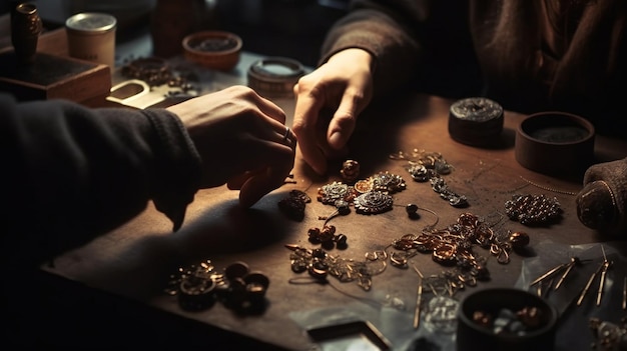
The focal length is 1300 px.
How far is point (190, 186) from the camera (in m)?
1.32
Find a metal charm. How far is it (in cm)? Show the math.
Pixel: (336, 193)
Edge pixels: (318, 195), (355, 191)
Size in pixels = sqrt((355 - 318)^2 + (195 - 191)^2) = 37 px
Physical size: about 4.2 cm
Distance = focal length * physical size / size in pixels = 1300 * 4.2 / 37 = 147.6 cm
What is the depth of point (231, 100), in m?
1.41
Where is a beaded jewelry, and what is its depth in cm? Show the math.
Pixel: (532, 209)
Edge pixels: (505, 208), (561, 210)
Size in pixels = sqrt((561 - 505)^2 + (210 - 208)^2) = 56 px
Physical size: about 6.2 cm
Distance = focal length * physical size / size in pixels = 1300 * 6.2 / 56 = 143.9 cm
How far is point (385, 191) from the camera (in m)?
1.47
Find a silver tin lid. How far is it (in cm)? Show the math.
Pixel: (91, 23)
Edge pixels: (65, 23), (116, 22)
Size in pixels = sqrt((116 - 65)^2 + (23 - 22)^2) = 51 px
Physical size: about 6.8 cm
Distance = focal length * physical size / size in pixels = 1300 * 6.8 / 51 = 173.3 cm
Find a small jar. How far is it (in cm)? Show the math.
Pixel: (92, 37)
Edge pixels: (73, 16), (114, 66)
Size in pixels = sqrt((114 - 73)^2 + (66 - 16)^2) = 65 px
Physical size: about 8.5 cm
Distance = focal length * physical size / size in pixels = 1300 * 8.5 / 65 = 170.0 cm
